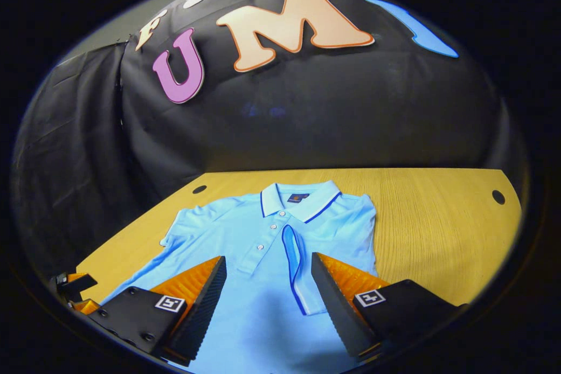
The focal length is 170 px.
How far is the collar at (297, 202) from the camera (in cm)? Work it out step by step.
Physical size ≈ 14.8 cm
Opposite edges: (261, 204), (332, 201)
Apparent size = √((332 − 261)² + (204 − 201)²) = 71 px
Depth = focal length × physical size ÷ apparent size = 170 × 14.8 ÷ 71 = 35.4 cm
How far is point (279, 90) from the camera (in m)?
0.367
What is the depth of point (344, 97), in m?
0.316
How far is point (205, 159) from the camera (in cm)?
62.0
